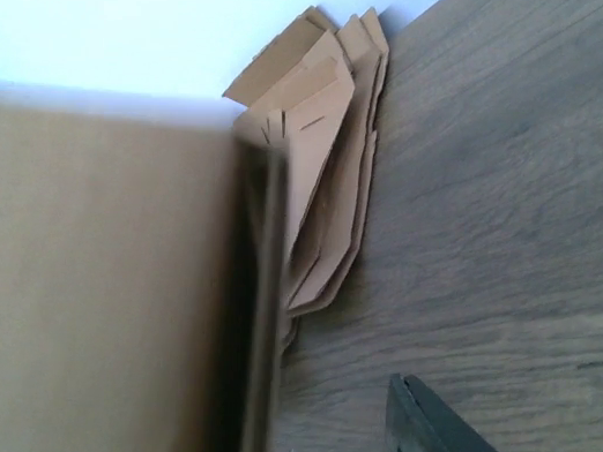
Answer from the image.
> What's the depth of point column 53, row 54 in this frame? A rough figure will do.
66 cm
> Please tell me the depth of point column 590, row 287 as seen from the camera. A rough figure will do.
20 cm
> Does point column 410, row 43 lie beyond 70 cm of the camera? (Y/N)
N
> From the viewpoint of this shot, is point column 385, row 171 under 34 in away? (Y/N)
Y
